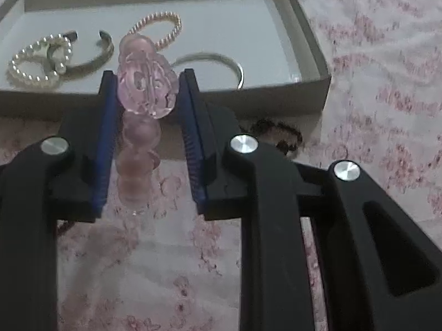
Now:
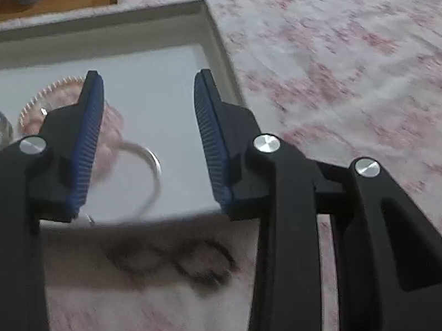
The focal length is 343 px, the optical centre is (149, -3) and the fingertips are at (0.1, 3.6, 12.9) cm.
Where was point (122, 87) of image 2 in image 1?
[204, 21]
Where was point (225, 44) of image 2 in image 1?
out of view
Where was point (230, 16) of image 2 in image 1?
out of view
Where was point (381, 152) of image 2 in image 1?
[409, 78]
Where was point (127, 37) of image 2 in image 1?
out of view
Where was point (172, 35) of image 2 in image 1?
out of view
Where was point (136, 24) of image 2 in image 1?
out of view
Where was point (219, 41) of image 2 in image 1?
out of view
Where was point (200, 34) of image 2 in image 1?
out of view
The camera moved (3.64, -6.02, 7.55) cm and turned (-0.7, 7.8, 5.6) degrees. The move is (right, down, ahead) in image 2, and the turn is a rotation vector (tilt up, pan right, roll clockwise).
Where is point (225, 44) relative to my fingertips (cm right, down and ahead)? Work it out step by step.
Match in image 1: out of view, so can't triangulate
Depth by eye ≈ 25.7 cm
Right of the camera = (x - centre x) * depth / focal length = (225 - 149) * 25.7 / 343 = 5.7 cm
Down from the camera = (y - centre y) * depth / focal length = (44 - (-3)) * 25.7 / 343 = 3.5 cm
From the fingertips = (right, down, depth) - fingertips = (5.7, 3.5, 25.7) - (0.1, 3.6, 12.9) = (5.6, -0.1, 12.8) cm
Between the fingers? no
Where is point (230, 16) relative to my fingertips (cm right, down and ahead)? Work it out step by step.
Match in image 1: out of view, so can't triangulate
Depth by eye ≈ 34.6 cm
Right of the camera ≈ 8.4 cm
Down from the camera ≈ 2.0 cm
From the fingertips = (right, down, depth) - fingertips = (8.4, 2.0, 34.6) - (0.1, 3.6, 12.9) = (8.3, -1.6, 21.7) cm
Between the fingers? no
